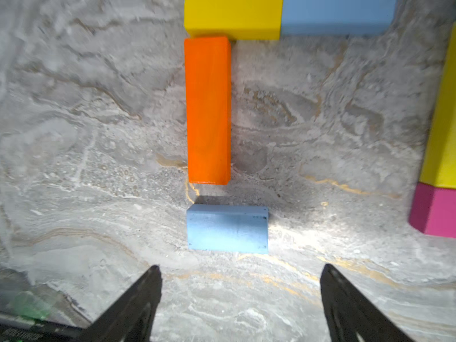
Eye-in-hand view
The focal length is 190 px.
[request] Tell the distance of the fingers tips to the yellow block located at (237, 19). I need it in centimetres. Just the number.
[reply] 13.8
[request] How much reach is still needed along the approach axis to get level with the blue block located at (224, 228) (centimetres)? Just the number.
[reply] 4.5
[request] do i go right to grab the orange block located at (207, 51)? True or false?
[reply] false
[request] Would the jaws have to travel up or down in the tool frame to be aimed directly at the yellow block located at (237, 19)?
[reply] up
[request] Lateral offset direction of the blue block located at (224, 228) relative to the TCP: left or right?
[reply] left
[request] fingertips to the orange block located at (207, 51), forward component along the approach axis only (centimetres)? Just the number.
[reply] 8.1
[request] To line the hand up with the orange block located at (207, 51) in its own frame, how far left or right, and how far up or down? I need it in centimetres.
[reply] 2.6 to the left, 9.5 up
